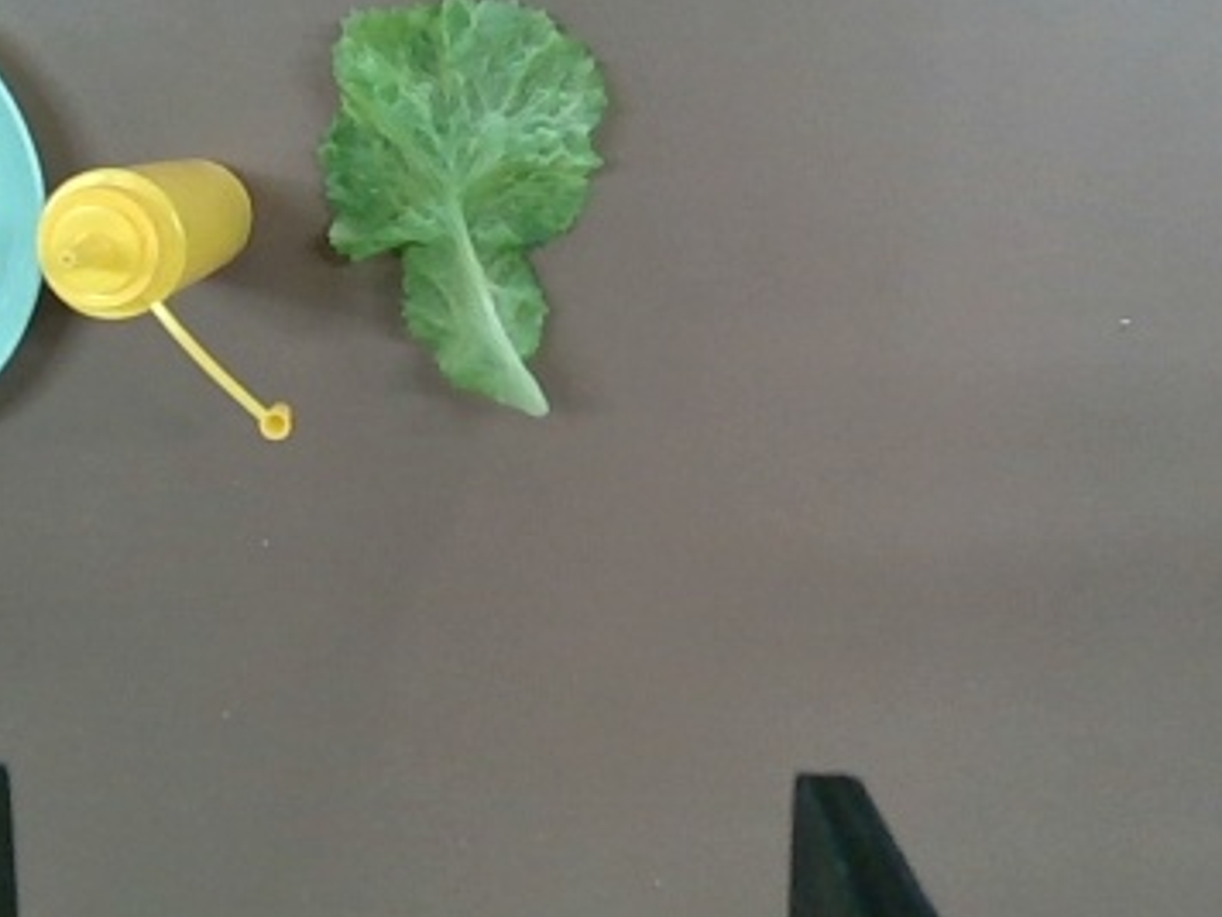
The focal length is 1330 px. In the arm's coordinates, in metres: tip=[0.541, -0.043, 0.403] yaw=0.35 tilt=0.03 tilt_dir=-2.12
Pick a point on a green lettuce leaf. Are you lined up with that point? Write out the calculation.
Green lettuce leaf: at (461, 159)
Going straight down, the gripper lands at: (487, 348)
Offset right in the image: about -0.010 m
Offset up in the image: about 0.075 m
Image right, in the arm's axes = (cos(yaw), sin(yaw)) = (cos(0.35), sin(0.35)) = (0.939, 0.343)
Image up, in the arm's axes = (-sin(yaw), cos(yaw)) = (-0.343, 0.939)
Move = offset right * image right + offset up * image up = -0.010 * (0.939, 0.343) + 0.075 * (-0.343, 0.939) = (-0.035, 0.067) m
New position = tip + move = (0.541, -0.043) + (-0.035, 0.067) = (0.506, 0.024) m
Distance to move = sqrt((-0.035)^2 + 0.067^2) = 0.076 m
Lined up (within 0.02 m)? 0.076 >= 0.02, so no
